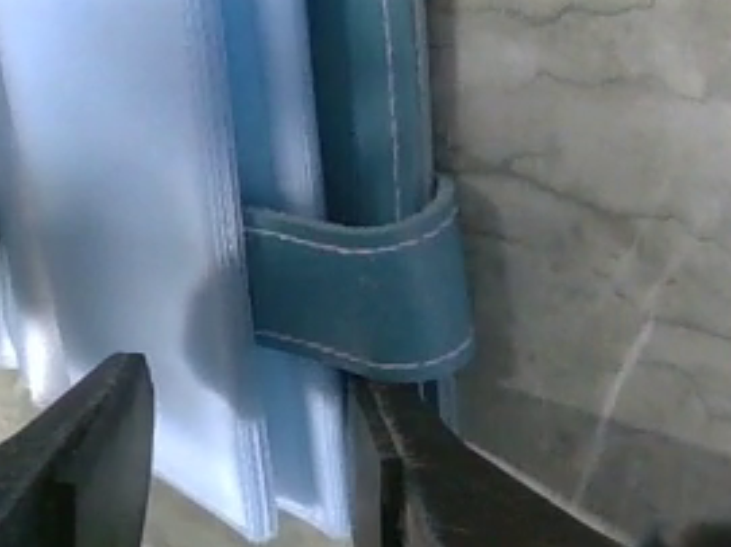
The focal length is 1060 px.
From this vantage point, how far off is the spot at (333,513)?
6.2 in
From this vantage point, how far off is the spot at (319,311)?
5.2 in
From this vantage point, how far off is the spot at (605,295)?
4.9 in
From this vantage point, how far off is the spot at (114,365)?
5.7 in
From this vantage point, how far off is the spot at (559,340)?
5.2 in
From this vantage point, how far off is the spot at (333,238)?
5.0 in
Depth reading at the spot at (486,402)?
5.7 in
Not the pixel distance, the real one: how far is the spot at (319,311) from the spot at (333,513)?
1.5 in
